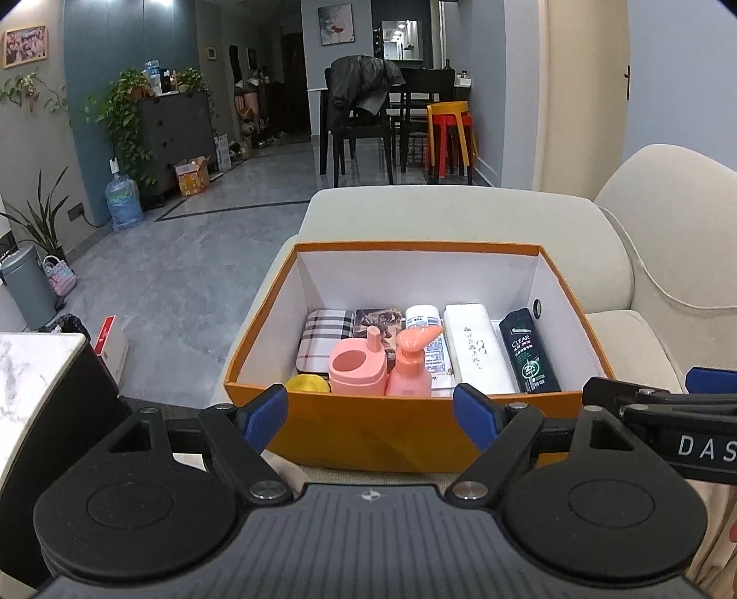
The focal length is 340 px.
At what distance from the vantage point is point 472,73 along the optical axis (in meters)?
2.012

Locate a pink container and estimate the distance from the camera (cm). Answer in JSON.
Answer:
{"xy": [357, 371], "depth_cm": 29.1}

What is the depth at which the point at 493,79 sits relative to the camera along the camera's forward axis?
5.440ft

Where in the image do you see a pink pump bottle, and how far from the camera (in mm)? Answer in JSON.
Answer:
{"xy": [410, 369], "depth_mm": 279}

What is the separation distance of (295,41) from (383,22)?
132.7 cm

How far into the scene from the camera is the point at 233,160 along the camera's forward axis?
3.627 m

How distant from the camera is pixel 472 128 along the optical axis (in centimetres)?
213.9

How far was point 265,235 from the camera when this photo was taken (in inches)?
69.32

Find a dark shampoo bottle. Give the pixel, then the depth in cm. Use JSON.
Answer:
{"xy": [530, 353], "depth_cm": 35.6}

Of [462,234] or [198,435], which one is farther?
[462,234]

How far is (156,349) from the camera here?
1.079 meters

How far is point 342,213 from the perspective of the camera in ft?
1.950

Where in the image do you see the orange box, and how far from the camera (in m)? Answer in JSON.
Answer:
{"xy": [406, 433], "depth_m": 0.235}

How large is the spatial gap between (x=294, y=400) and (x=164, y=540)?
188 millimetres

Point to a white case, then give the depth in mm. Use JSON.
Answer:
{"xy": [479, 350], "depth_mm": 369}

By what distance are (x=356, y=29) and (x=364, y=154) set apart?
7.192 feet

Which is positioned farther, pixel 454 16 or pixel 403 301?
pixel 454 16

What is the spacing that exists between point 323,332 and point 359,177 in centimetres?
228.3

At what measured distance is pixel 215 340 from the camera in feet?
3.622

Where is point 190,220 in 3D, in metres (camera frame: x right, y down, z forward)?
(-1.285, -0.596, 2.112)

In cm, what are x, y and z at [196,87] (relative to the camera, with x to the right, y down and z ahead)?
(-186.0, -227.0, 269.9)

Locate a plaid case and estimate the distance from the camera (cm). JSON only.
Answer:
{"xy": [323, 334], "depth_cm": 40.5}

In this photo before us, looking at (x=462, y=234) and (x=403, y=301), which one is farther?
(x=462, y=234)
